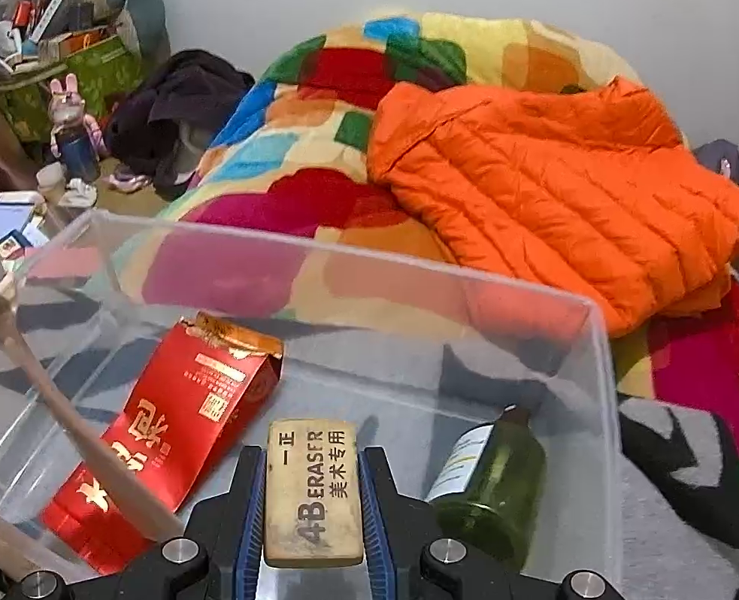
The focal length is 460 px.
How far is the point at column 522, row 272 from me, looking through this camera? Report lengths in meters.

0.379

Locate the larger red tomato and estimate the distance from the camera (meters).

not in view

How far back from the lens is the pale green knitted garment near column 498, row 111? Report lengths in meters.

pale green knitted garment not visible

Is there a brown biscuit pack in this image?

nope

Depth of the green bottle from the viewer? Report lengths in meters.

0.134

